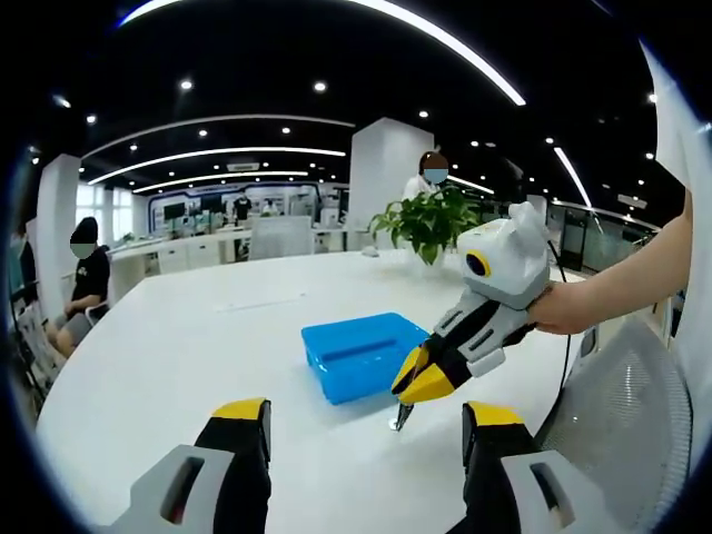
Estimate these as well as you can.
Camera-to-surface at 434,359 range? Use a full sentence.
The surface at 434,359 appears at a camera distance of 21 centimeters.
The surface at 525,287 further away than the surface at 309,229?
No.
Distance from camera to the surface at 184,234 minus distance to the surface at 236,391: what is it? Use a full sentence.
Taking the surface at 236,391 as the reference, the surface at 184,234 is farther away by 358 centimeters.
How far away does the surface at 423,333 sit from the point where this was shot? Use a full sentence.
The camera sees the surface at 423,333 at a depth of 34 centimeters.
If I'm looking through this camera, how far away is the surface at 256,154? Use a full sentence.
Relative to the camera, the surface at 256,154 sits at a depth of 394 centimeters.
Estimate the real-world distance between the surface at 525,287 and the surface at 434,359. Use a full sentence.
Measured point to point, the surface at 525,287 and the surface at 434,359 are 10 centimeters apart.
